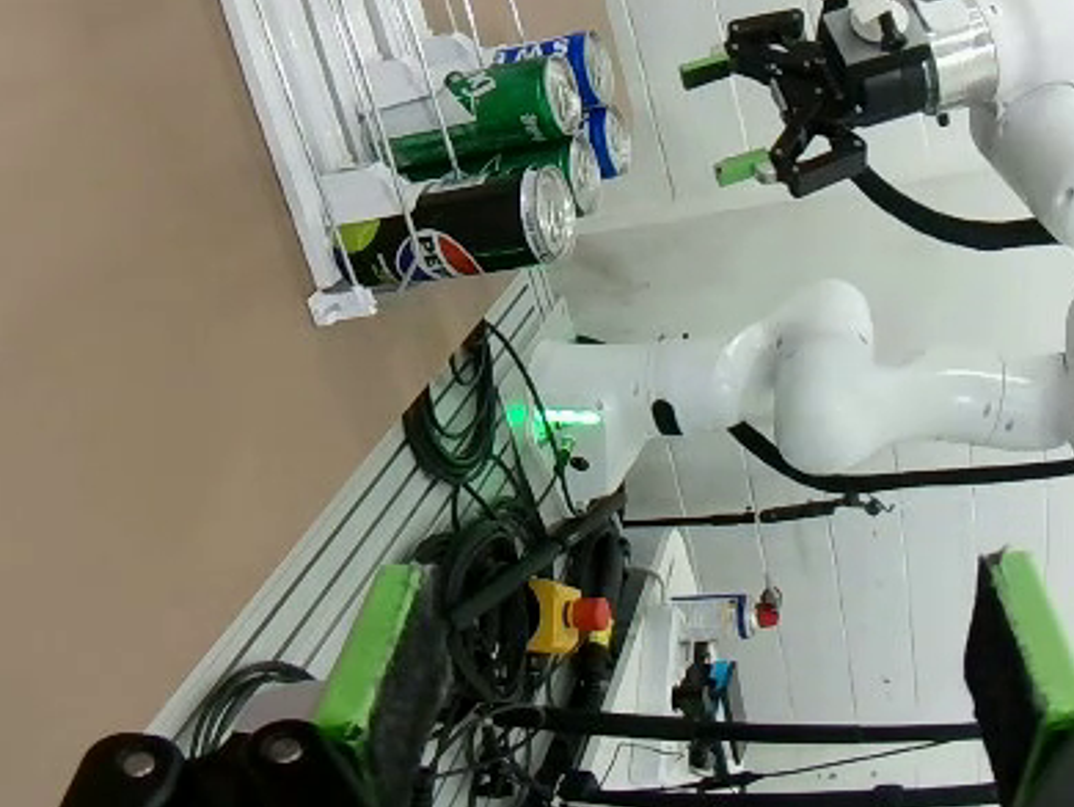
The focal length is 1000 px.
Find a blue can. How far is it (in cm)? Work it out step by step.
Position in the image: (607, 133)
Opposite edges: (595, 107), (623, 171)
Apparent span = √((623 - 595)² + (171 - 107)²) = 70 px
True span ≈ 4.8 cm
Depth = focal length × true span / apparent span = 1000 × 4.8 / 70 = 68.6 cm
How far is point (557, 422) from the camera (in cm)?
110.8
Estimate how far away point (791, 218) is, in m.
2.073
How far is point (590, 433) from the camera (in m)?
1.110
